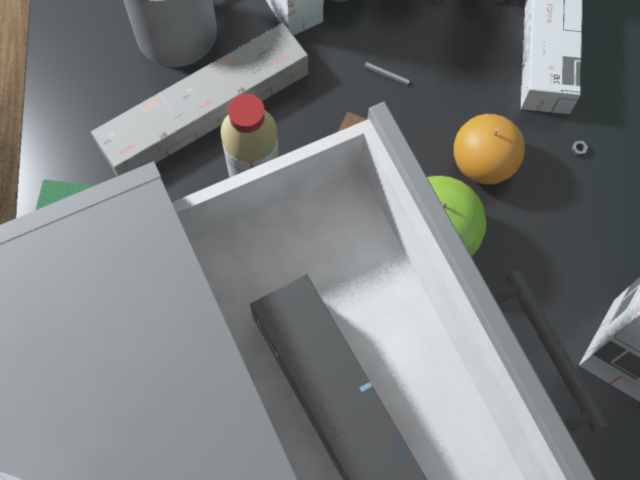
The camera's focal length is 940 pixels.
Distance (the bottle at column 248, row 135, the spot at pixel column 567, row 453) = 380 millimeters.
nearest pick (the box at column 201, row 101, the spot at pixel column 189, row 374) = The spot at pixel column 189, row 374.
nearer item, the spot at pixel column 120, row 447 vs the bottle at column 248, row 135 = The spot at pixel column 120, row 447.
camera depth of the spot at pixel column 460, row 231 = 803 millimeters.
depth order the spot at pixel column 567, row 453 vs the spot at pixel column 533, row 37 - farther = The spot at pixel column 533, row 37.
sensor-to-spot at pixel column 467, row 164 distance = 858 millimeters.
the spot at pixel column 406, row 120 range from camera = 917 millimeters.
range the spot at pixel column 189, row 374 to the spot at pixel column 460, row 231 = 330 millimeters.
